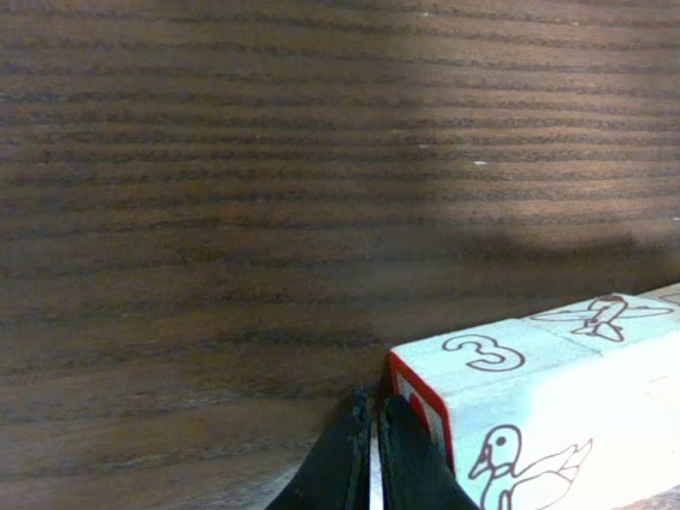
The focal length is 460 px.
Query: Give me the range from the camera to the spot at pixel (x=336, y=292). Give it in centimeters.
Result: About 9.3 centimeters.
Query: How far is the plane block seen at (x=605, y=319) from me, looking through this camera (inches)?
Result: About 3.7 inches.
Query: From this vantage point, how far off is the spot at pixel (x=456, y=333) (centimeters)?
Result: About 9.9 centimeters.
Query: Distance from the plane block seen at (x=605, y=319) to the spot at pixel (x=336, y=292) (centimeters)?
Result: About 5.8 centimeters.
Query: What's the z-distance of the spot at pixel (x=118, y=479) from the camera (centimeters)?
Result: About 8.8 centimeters.
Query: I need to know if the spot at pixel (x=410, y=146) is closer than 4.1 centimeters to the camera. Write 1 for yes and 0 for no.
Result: 0
